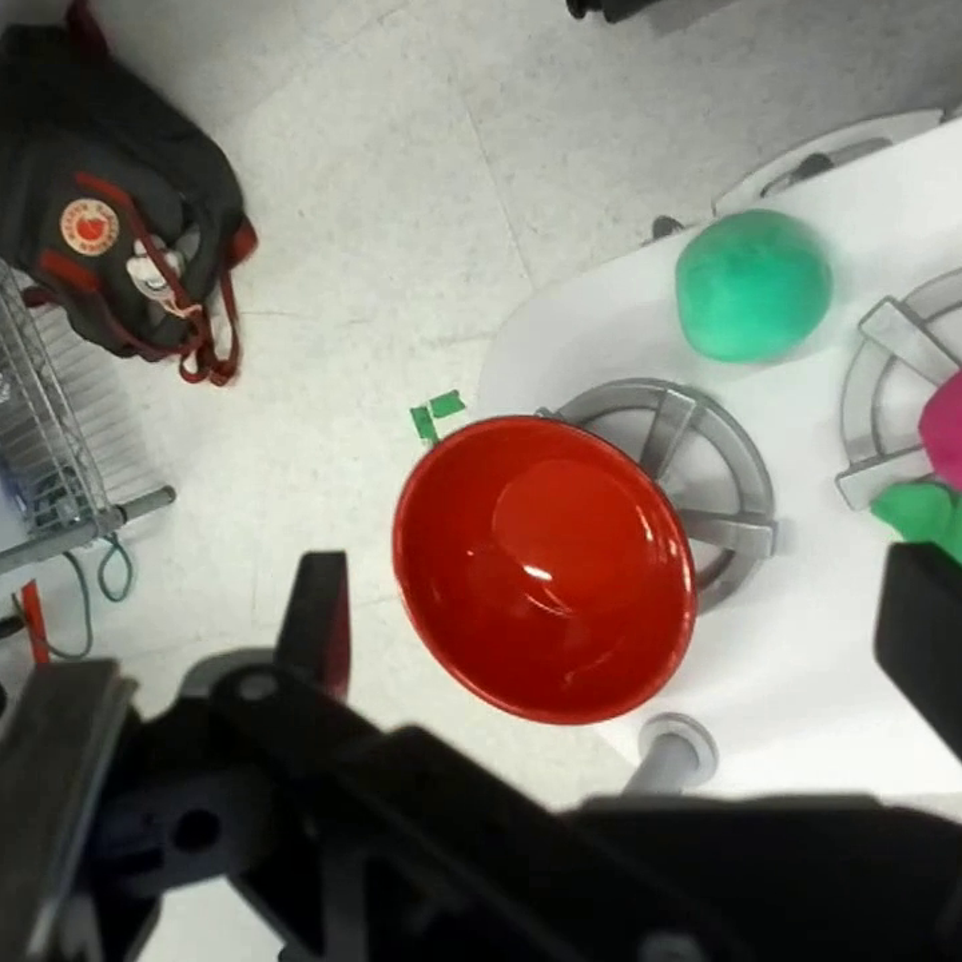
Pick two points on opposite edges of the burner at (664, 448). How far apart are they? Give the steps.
Actual size ≈ 12.5 cm
Opposite edges: (611, 383), (758, 564)
Size in the image = √((758 − 611)² + (564 − 383)²) = 233 px
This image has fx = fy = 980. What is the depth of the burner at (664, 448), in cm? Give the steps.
Distance = focal length × actual size ÷ size in the image = 980 × 12.5 ÷ 233 = 52.6 cm
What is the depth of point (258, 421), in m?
1.32
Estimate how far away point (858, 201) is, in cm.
46.1
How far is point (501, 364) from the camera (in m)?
0.58
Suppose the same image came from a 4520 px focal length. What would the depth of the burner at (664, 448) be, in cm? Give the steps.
Distance = focal length × actual size ÷ size in the image = 4520 × 12.5 ÷ 233 = 242.5 cm
